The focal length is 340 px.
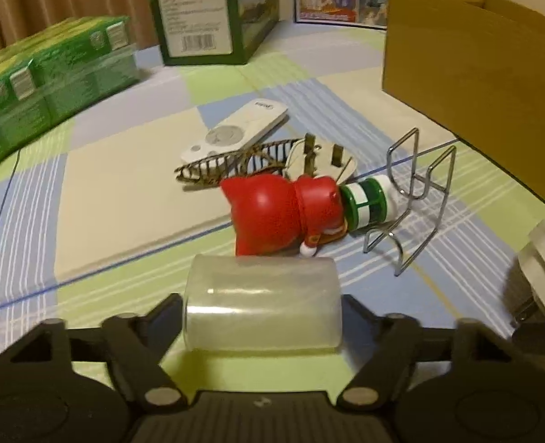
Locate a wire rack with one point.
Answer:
(412, 201)

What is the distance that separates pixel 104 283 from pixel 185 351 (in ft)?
0.24

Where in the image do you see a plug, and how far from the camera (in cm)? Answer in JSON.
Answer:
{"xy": [321, 156], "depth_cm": 23.8}

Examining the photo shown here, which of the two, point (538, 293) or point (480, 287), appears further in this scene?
point (480, 287)

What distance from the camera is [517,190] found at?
9.24 inches

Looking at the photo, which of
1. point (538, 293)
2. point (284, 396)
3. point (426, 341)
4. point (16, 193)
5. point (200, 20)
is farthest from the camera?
point (200, 20)

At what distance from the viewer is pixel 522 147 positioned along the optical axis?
0.732ft

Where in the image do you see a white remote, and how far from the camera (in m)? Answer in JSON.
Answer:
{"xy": [235, 133], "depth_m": 0.273}

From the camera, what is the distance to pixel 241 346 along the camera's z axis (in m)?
0.14

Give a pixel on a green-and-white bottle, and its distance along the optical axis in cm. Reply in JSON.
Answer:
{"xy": [368, 201], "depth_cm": 19.9}

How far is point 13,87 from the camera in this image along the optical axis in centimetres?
26.7

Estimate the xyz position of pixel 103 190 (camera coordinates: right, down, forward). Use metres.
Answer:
(-0.139, -0.025, 0.254)

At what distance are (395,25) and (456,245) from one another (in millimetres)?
229

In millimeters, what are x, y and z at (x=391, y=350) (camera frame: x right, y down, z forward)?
(31, 33, 80)

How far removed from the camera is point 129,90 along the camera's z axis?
1.262ft

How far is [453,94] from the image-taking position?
268mm

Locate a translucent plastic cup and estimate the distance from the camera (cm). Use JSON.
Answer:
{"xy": [262, 305], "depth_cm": 13.9}

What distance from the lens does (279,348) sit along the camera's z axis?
0.14 m

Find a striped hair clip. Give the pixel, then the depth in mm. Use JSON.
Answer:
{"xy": [226, 165], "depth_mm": 244}

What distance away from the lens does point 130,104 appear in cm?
35.8

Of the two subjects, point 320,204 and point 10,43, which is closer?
point 320,204

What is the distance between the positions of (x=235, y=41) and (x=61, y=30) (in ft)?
0.84

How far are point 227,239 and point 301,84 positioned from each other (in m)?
0.23
